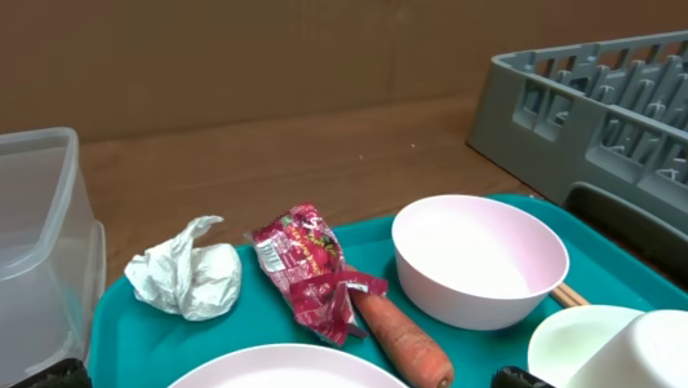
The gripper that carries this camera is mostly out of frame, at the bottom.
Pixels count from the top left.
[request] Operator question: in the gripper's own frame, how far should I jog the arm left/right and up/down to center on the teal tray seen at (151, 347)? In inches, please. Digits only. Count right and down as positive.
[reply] [-3.8, 5.0]
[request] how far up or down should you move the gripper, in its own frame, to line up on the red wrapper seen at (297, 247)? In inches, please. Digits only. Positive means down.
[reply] 3.3
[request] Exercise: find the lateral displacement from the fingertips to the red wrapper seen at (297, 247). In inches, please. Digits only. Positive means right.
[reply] 0.2
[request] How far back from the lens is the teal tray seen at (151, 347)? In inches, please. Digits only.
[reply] 11.5
